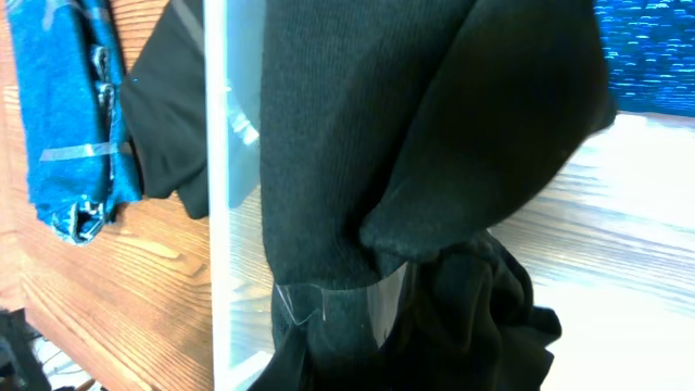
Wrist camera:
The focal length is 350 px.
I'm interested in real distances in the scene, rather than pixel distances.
Can you estimate how far pixel (182, 307) is from pixel (182, 180)? Reply in plain English.

Straight-line distance, pixel (182, 180) to pixel (182, 307): 186 mm.

Can you estimate how far pixel (92, 147) is from pixel (130, 337)? Reply in plain English.

Straight-line distance, pixel (130, 337) to pixel (92, 147): 262 mm.

Can you estimate how far pixel (153, 301) is from pixel (214, 70)? Reply in plain English.

Straight-line distance, pixel (214, 70) to pixel (153, 301): 393 mm.

